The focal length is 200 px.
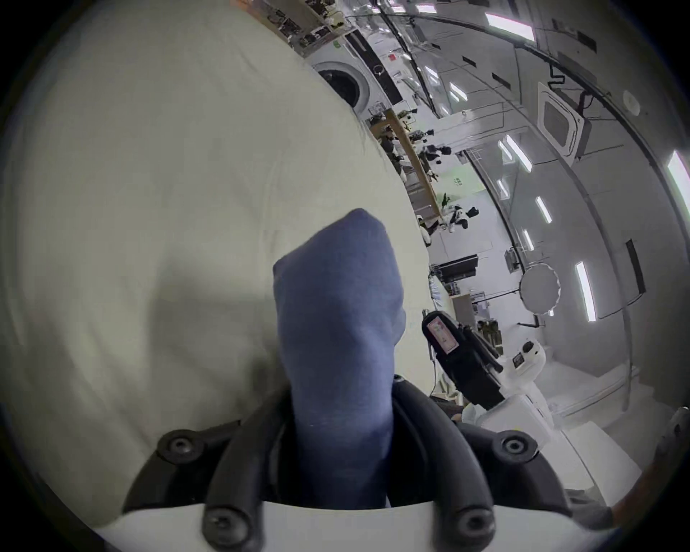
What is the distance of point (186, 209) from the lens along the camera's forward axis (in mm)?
107

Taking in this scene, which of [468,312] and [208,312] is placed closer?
[208,312]

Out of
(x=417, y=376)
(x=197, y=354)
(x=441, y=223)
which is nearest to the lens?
(x=197, y=354)

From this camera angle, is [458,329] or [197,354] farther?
[458,329]

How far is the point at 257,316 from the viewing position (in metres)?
0.14

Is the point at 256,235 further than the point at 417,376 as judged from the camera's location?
No

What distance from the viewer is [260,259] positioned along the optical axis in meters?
0.16

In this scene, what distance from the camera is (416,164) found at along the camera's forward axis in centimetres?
149.9

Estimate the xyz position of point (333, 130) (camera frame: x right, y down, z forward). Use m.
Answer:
(-0.027, -0.334, 0.391)

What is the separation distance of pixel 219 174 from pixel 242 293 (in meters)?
0.10

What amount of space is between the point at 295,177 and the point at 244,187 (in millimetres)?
86

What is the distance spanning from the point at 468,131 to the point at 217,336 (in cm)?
770.5

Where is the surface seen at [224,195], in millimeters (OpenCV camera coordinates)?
(-96, -65, 136)

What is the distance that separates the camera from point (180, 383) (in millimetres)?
79

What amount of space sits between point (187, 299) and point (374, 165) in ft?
2.16

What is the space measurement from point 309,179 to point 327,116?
0.29m

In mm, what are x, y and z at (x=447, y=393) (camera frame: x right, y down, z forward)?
(906, 1034, 1471)

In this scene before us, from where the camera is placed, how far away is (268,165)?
18.9 cm

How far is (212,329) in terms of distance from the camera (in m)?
0.11

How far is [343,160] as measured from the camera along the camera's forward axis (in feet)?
1.25

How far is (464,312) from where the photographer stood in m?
3.17

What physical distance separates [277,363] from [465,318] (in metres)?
3.72

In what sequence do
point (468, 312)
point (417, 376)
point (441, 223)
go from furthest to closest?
1. point (441, 223)
2. point (468, 312)
3. point (417, 376)
